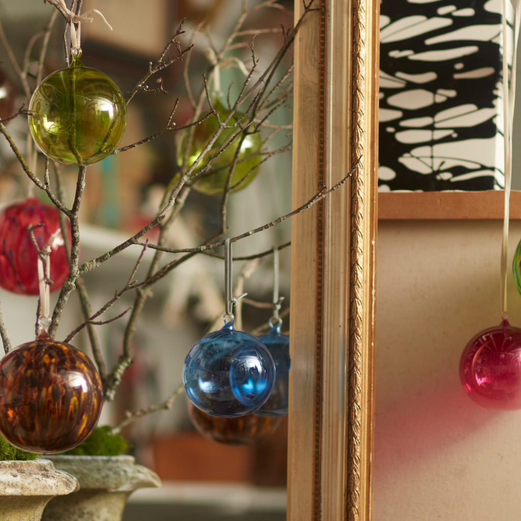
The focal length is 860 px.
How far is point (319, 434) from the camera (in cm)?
80.9
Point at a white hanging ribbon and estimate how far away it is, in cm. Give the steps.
Pixel: (46, 280)
Endpoints: (42, 328), (58, 228)
Size in pixels = sqrt((58 - 42)**2 + (328 - 228)**2) = 101 px
Real size ~ 8.8 cm
Depth = focal length * real size / size in pixels = 860 * 8.8 / 101 = 74.9 cm
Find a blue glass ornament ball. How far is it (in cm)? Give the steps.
Pixel: (229, 372)
Endpoints: (182, 383), (273, 363)
Size in pixels = sqrt((273 - 182)**2 + (383 - 363)**2) = 93 px
Real size ~ 8.0 cm
Depth = focal length * real size / size in pixels = 860 * 8.0 / 93 = 74.0 cm
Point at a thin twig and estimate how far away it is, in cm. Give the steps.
Pixel: (260, 229)
Endpoints: (133, 242), (362, 156)
Size in pixels = sqrt((362 - 133)**2 + (242 - 156)**2) = 245 px
Real size ~ 21.1 cm
Depth = focal length * real size / size in pixels = 860 * 21.1 / 245 = 74.1 cm
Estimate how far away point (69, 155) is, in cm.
68.7
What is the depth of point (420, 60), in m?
0.945
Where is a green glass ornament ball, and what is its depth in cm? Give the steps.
Pixel: (78, 114)
Endpoints: (74, 164), (80, 53)
Size in pixels = sqrt((80 - 74)**2 + (164 - 53)**2) = 111 px
Real size ~ 8.8 cm
Depth = focal length * real size / size in pixels = 860 * 8.8 / 111 = 68.2 cm
